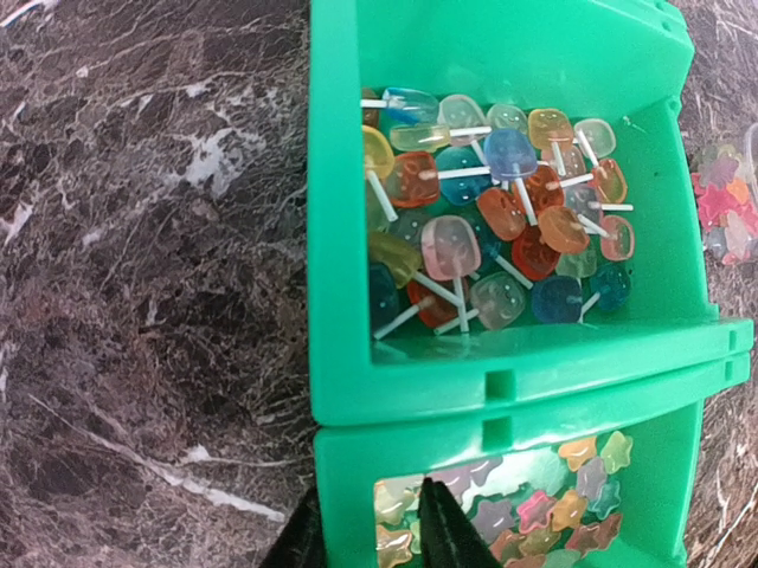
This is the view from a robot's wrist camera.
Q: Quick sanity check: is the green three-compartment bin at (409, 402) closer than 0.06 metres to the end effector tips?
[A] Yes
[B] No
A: A
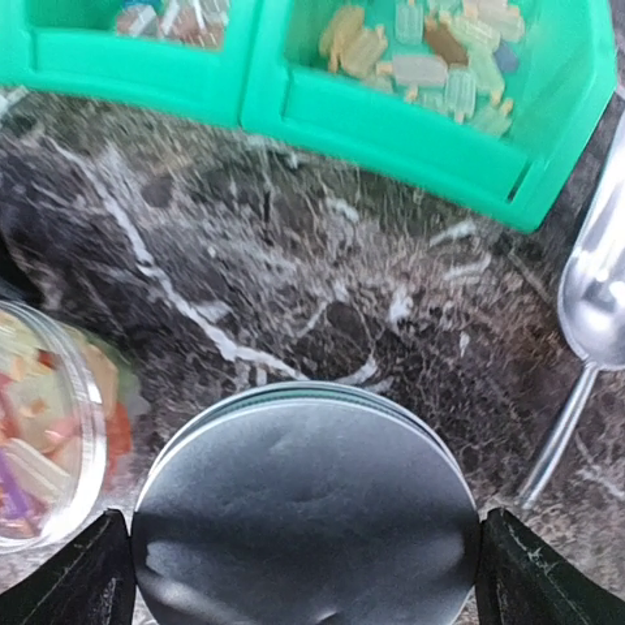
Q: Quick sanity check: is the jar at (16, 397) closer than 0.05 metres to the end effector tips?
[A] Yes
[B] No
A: B
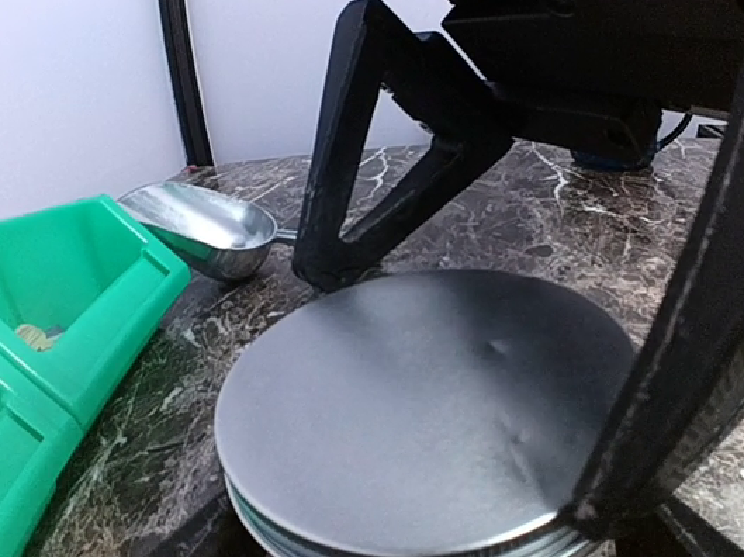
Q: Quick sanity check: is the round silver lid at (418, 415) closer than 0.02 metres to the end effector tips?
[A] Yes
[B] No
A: B
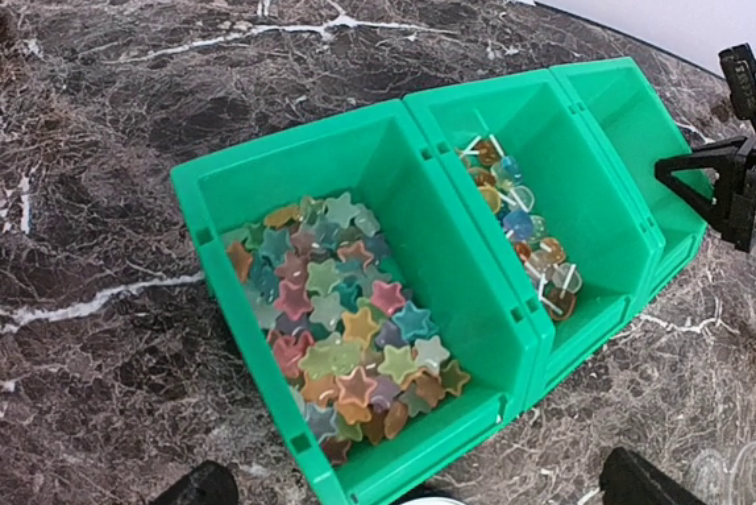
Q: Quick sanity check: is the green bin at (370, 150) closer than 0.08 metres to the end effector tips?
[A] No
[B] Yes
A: A
